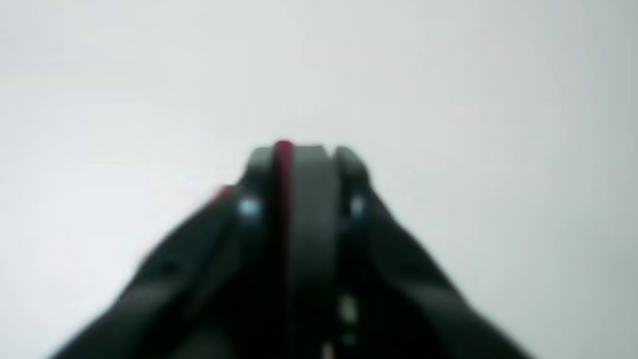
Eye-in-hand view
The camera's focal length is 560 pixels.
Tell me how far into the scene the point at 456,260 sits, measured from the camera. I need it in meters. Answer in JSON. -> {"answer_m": 0.187}
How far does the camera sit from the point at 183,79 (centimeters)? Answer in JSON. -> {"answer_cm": 21.0}
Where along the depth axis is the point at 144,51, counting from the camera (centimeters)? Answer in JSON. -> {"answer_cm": 21.3}
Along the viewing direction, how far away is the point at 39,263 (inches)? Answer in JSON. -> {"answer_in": 6.8}
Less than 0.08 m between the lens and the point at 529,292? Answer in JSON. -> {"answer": false}
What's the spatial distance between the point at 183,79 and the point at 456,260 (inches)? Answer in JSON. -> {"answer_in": 4.7}
